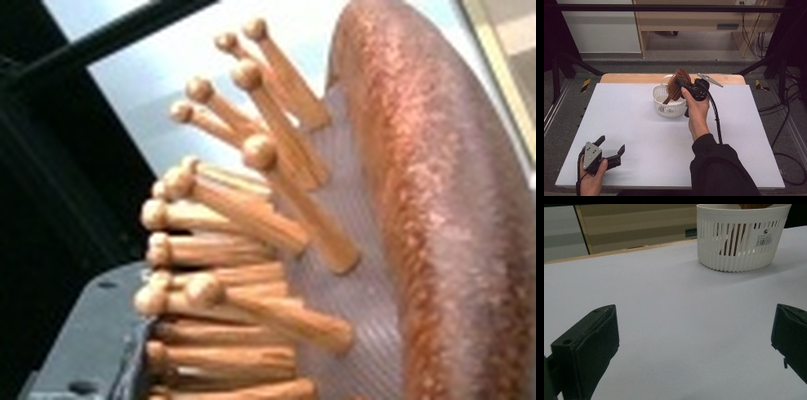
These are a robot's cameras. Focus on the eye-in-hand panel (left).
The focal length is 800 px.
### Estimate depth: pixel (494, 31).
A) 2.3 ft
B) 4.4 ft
B

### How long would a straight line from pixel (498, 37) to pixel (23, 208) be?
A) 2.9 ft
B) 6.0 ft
A

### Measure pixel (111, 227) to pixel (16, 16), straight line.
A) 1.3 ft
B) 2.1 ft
A

